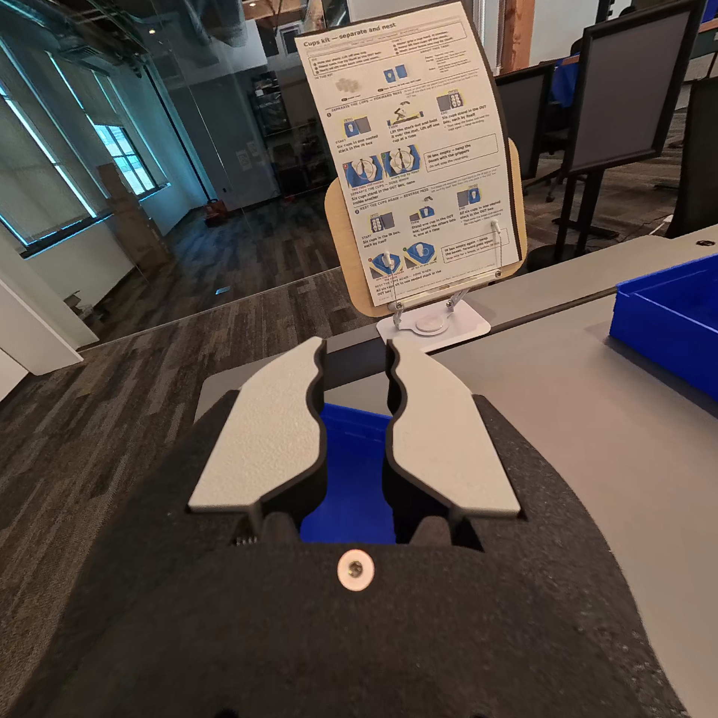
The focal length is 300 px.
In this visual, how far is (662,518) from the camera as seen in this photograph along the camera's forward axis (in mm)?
338

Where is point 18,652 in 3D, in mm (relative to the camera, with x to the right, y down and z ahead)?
(-1150, 992, 1017)

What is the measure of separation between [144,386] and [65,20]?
5081 mm

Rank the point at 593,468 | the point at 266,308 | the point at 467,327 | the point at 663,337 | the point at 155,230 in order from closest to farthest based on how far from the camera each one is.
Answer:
the point at 593,468 < the point at 663,337 < the point at 467,327 < the point at 266,308 < the point at 155,230

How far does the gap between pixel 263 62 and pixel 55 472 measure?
247.26 inches

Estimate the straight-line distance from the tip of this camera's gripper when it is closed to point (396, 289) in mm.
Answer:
411

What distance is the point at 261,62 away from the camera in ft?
15.91

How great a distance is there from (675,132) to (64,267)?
7.36 meters

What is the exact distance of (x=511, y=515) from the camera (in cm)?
6.2

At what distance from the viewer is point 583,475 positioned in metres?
0.39

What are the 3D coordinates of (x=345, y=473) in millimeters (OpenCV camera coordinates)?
(-20, 174, 459)

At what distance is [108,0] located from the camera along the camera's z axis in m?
3.87

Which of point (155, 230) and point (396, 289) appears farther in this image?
point (155, 230)

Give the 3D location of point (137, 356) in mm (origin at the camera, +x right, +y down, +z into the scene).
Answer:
(-1811, -20, 2466)

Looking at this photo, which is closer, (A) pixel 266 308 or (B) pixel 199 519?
(B) pixel 199 519

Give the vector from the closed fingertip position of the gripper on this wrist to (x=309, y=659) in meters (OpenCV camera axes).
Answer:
(-0.006, 0.048, -0.104)

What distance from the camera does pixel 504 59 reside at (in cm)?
232.1

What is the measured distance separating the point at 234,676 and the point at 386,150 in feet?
1.91

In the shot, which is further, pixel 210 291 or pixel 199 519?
pixel 210 291

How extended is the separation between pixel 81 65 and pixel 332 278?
5873mm

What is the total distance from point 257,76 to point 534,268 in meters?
5.70

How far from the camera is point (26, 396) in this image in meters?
2.37

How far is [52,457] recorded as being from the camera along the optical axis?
1.75m

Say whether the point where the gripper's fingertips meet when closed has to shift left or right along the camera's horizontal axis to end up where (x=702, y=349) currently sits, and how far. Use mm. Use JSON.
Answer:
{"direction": "right", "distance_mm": 473}

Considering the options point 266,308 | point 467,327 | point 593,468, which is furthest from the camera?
point 266,308

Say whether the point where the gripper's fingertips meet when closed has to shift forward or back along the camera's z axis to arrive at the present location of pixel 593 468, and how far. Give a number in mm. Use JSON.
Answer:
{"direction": "forward", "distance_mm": 248}

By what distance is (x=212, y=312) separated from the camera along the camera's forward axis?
282.6 cm
